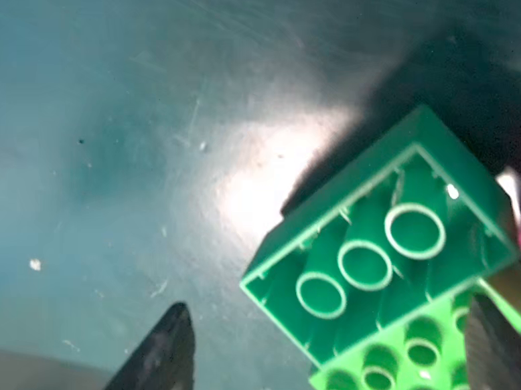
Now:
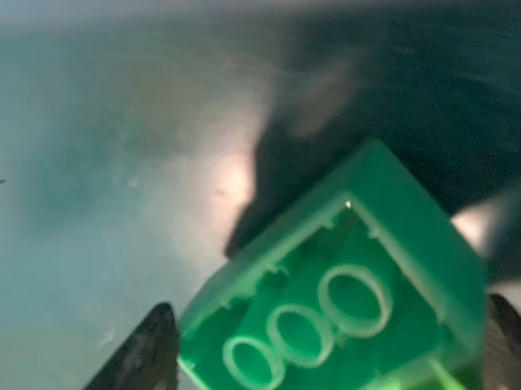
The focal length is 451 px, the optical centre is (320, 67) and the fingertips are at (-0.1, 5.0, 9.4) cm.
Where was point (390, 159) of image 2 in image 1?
[437, 119]
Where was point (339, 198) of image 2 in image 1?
[409, 147]
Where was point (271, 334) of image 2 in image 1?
[340, 266]
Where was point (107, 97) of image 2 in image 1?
[190, 71]
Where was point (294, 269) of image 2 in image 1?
[354, 214]
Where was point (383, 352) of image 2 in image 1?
[432, 278]
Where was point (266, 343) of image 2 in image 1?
[335, 275]
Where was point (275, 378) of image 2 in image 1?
[342, 304]
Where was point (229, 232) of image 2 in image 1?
[290, 189]
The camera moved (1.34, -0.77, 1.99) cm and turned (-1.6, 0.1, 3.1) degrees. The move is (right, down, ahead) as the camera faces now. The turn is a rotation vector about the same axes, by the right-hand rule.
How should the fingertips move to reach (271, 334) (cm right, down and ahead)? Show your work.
In image 1: (340, 266)
Lens distortion: small
Corrected for the turn = (340, 266) rotated by (1.6, -0.1, -3.1) degrees = (349, 250)
Shift in y = 250 − 334 = -84 px
Pixels from centre = 250 − 67 = 183 px
Depth = (focal length × move down − pixels from centre × move ahead) ÷ shift = (451 × (-0.77) − 183 × 1.99) ÷ (-84) = (-347.27 − 364.17) ÷ (-84) = -711.44 ÷ (-84) = 8.5 cm
Right of the camera ≈ -0.9 cm
Down from the camera ≈ 4.7 cm
From the fingertips = (right, down, depth) − fingertips = (-0.9, 4.7, 8.5) − (-0.1, 5.0, 9.4) = (-0.8, -0.3, -0.9) cm
Between the fingers? yes
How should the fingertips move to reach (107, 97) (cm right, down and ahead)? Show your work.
In image 1: (190, 71)
Lens distortion: small
Corrected for the turn = (190, 71) rotated by (1.6, -0.1, -3.1) degrees = (189, 65)
Shift in x = 189 − 107 = 82 px
Pixels from centre = 189 − 320 = -131 px
Depth = (focal length × move right − pixels from centre × move ahead) ÷ shift = (451 × 1.34 − (-131) × 1.99) ÷ 82 = (604.34 − (-260.69)) ÷ 82 = 865.03 ÷ 82 = 10.5 cm
Right of the camera = (x − centre x) × depth ÷ focal length = (107 − 320) × 10.5 ÷ 451 = -5.0 cm
Down from the camera = (y − centre y) × depth ÷ focal length = (97 − 67) × 10.5 ÷ 451 = 0.7 cm
From the fingertips = (right, down, depth) − fingertips = (-5.0, 0.7, 10.5) − (-0.1, 5.0, 9.4) = (-4.9, -4.3, 1.1) cm
Between the fingers? no
